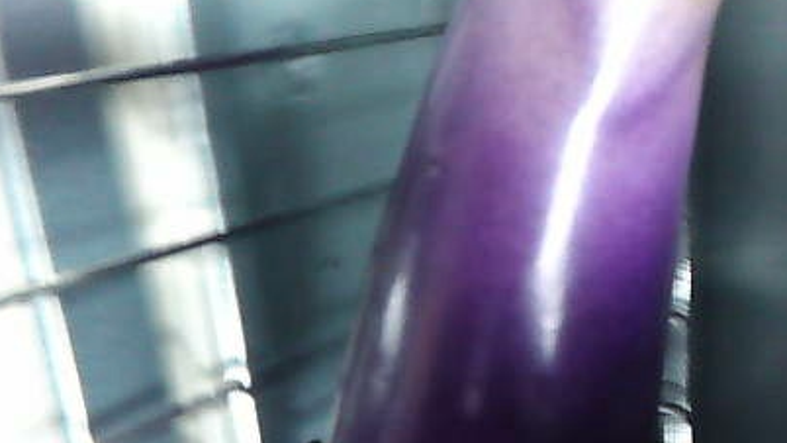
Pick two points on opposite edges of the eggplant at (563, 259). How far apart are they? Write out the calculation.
Physical size: about 3.2 cm
Edge pixels: (381, 235), (672, 274)
Size in pixels = sqrt((672 - 381)^2 + (274 - 235)^2) = 294 px
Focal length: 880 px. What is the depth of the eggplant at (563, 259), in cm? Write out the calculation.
Depth = focal length * physical size / size in pixels = 880 * 3.2 / 294 = 9.6 cm
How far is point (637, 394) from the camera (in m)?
0.095
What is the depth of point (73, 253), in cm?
17.9
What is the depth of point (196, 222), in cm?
19.6
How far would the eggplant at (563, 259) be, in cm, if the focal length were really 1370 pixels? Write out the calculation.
Depth = focal length * physical size / size in pixels = 1370 * 3.2 / 294 = 14.9 cm
